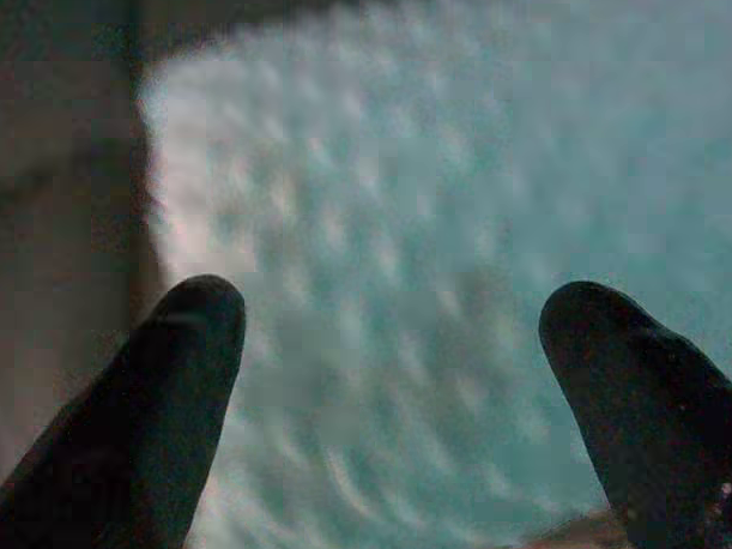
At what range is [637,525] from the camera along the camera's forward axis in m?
0.074

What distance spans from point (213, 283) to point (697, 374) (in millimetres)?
83

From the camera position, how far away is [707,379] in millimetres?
68

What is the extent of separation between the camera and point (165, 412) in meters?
0.066

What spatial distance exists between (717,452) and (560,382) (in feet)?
0.134

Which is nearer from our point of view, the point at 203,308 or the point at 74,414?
the point at 74,414

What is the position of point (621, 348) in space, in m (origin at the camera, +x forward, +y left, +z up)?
(0.080, -0.042, -0.012)

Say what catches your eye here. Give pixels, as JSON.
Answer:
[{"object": "pillow", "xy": [431, 285]}]

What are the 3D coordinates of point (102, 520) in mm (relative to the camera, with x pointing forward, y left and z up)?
(54, 29, -27)

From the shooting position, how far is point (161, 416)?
65mm

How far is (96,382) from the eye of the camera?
0.068m

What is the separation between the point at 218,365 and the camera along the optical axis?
3.35 inches

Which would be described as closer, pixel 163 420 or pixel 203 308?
pixel 163 420

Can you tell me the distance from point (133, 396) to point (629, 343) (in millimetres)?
75

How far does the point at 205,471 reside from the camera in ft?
0.267

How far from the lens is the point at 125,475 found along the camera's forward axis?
0.189 ft
